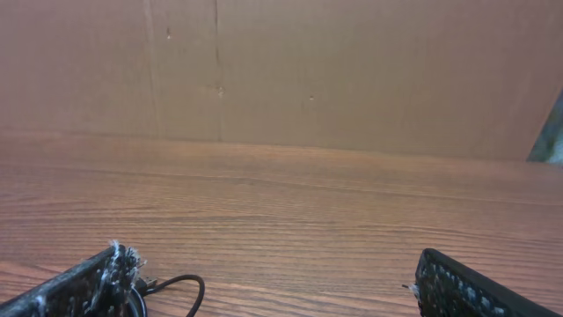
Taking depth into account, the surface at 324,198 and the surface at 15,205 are 18.3in apart.
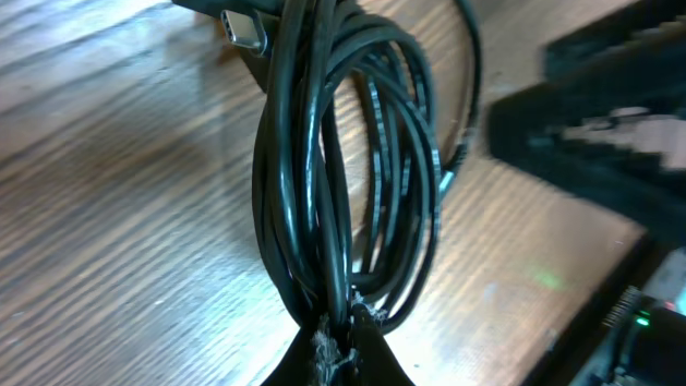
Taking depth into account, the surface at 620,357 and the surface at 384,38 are 12.2in apart.
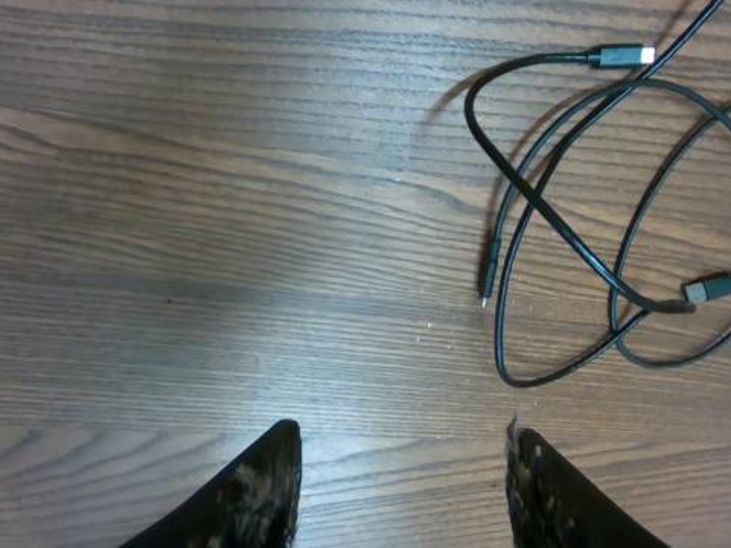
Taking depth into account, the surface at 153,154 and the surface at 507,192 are 7.1in apart.
